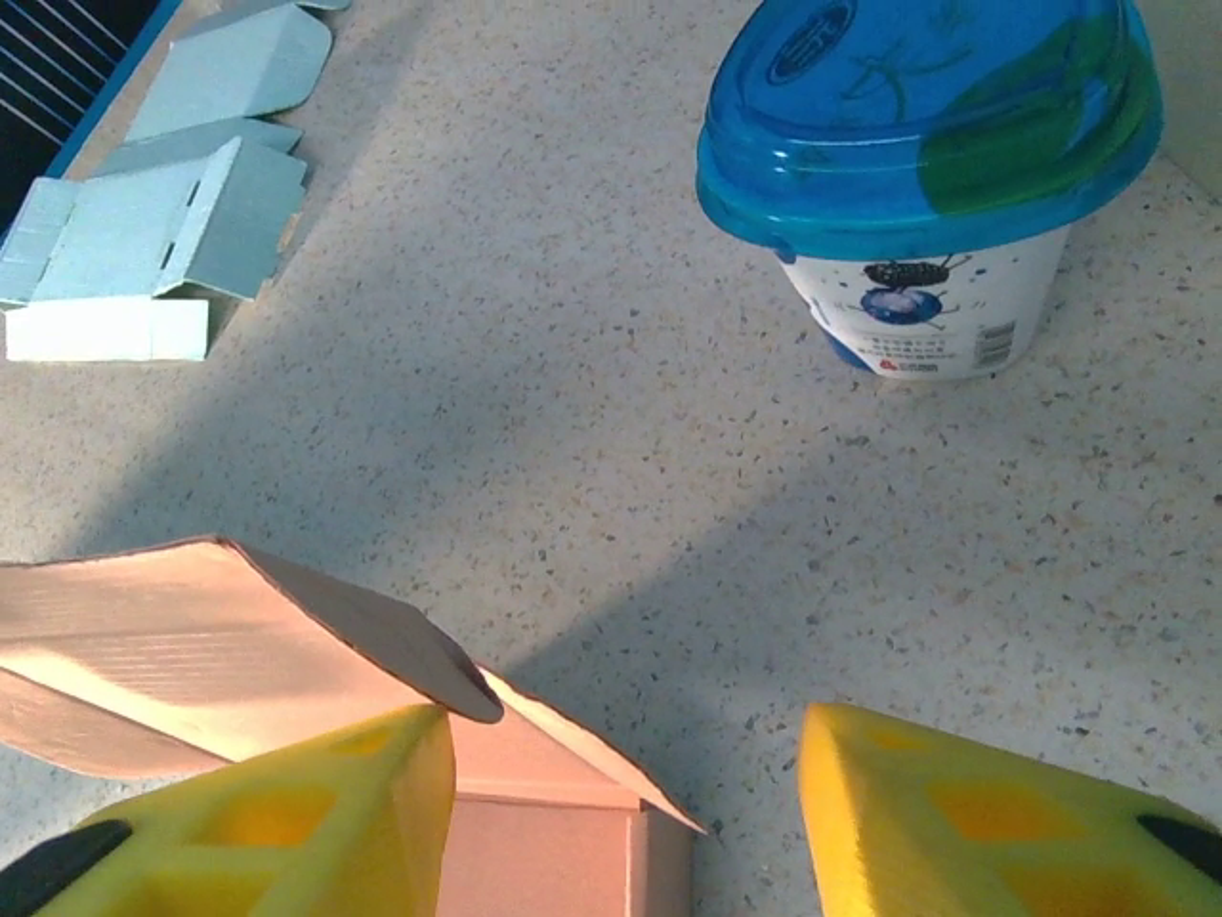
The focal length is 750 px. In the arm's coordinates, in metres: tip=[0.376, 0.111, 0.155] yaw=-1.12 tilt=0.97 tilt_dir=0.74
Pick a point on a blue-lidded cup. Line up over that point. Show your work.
Blue-lidded cup: at (927, 172)
Spot straight below the gripper: (823, 788)
Offset right in the image ≈ 0.054 m
Offset up in the image ≈ 0.113 m
Image right, in the arm's axes = (cos(yaw), sin(yaw)) = (cos(-1.12), sin(-1.12)) = (0.436, -0.900)
Image up, in the arm's axes = (-sin(yaw), cos(yaw)) = (0.900, 0.436)
Move = offset right · image right + offset up · image up = 0.054 · (0.436, -0.900) + 0.113 · (0.900, 0.436) = (0.125, 0.001) m
New position = tip + move = (0.376, 0.111) + (0.125, 0.001) = (0.501, 0.112) m
Length of the move = √(0.125² + 0.001²) = 0.125 m
Lined up already (within 0.02 m)? 0.125 ≥ 0.02, so no
